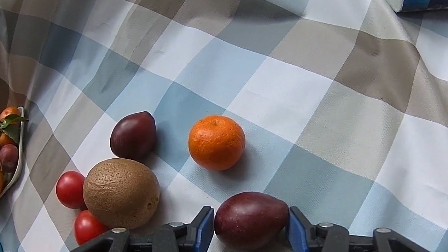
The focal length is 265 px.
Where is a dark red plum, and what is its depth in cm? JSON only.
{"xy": [250, 219], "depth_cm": 12.0}
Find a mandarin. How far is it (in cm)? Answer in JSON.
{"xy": [217, 143], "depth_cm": 15.7}
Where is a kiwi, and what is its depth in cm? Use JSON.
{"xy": [121, 193], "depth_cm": 14.8}
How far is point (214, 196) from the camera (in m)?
0.172
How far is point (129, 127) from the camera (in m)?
0.183
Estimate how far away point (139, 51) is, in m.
0.246
